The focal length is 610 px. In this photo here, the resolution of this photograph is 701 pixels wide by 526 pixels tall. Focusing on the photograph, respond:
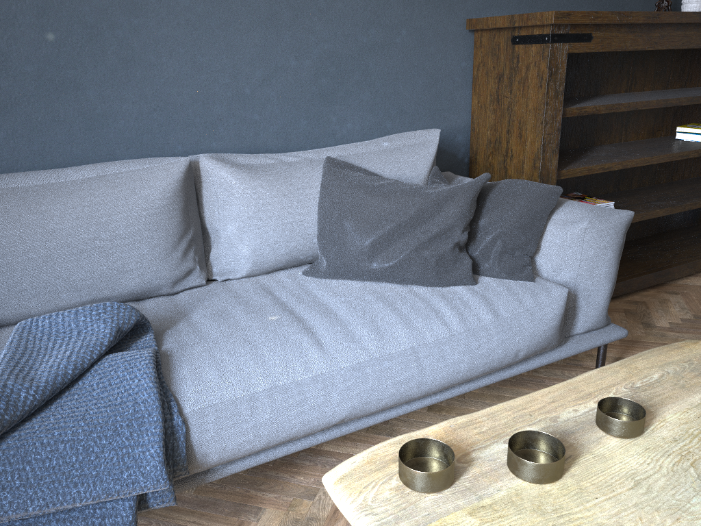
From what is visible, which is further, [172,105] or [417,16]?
[417,16]

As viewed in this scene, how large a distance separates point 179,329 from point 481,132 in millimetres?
1520

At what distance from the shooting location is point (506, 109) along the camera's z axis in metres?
2.32

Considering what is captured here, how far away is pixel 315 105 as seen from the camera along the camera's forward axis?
218cm

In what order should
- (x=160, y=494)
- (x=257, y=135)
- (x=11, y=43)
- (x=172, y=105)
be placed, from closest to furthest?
1. (x=160, y=494)
2. (x=11, y=43)
3. (x=172, y=105)
4. (x=257, y=135)

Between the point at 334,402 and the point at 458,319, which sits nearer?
the point at 334,402

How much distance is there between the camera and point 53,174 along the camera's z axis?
63.6 inches

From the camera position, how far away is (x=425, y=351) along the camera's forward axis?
5.00 ft

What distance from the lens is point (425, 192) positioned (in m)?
1.74

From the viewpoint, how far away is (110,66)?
183 cm

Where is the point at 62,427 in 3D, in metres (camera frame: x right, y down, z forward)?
(-0.55, 0.29, 1.16)

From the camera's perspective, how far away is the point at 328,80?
2.18 m

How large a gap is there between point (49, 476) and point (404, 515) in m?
0.72

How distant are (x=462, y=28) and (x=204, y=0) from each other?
1023mm

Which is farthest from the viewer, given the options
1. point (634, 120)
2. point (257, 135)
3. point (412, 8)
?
point (634, 120)

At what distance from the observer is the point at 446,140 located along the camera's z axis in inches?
98.4

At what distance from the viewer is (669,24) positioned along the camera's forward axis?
7.62 ft

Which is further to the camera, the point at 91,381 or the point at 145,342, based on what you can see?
the point at 145,342

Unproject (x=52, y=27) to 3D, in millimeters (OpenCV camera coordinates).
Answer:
(-850, -700, 1730)

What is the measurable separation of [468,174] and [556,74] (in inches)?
23.3

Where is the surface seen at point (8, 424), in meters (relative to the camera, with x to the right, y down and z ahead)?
(-0.63, 0.28, 1.12)

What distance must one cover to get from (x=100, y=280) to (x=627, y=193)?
249 cm

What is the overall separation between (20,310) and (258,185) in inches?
27.8
